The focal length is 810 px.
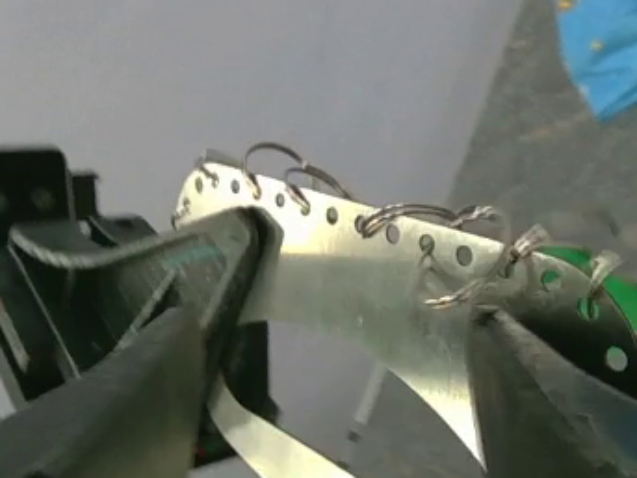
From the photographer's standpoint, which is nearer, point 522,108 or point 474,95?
point 522,108

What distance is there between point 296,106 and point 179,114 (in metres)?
0.11

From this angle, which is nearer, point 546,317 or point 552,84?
point 546,317

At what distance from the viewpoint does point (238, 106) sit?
0.75 meters

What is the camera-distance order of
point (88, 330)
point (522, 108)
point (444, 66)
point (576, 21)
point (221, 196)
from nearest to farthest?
point (221, 196), point (88, 330), point (576, 21), point (522, 108), point (444, 66)

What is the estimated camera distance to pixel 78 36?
2.291 feet

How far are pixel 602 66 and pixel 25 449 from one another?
0.56 m

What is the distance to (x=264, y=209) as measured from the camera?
0.688 ft

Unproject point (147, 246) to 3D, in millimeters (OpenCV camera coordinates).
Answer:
(-50, 2, 238)

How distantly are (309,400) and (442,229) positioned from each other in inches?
25.77

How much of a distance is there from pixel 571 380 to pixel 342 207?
0.286ft

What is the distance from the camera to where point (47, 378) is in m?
0.26

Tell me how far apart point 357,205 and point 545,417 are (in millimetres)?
91

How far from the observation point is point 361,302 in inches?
7.00

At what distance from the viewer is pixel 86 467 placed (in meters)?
0.09

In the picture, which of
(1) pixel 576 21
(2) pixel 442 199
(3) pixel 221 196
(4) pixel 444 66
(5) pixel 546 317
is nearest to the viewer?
(5) pixel 546 317

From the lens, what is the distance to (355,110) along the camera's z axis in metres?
0.80

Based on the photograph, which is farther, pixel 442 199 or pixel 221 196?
pixel 442 199

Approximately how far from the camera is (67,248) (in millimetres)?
271

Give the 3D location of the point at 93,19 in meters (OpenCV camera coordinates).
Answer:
(-0.195, -0.191, 0.703)

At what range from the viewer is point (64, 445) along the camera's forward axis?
85mm

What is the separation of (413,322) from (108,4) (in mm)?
619

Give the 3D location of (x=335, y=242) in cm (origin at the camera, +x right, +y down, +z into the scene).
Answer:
(0.4, 0.1, 18.5)
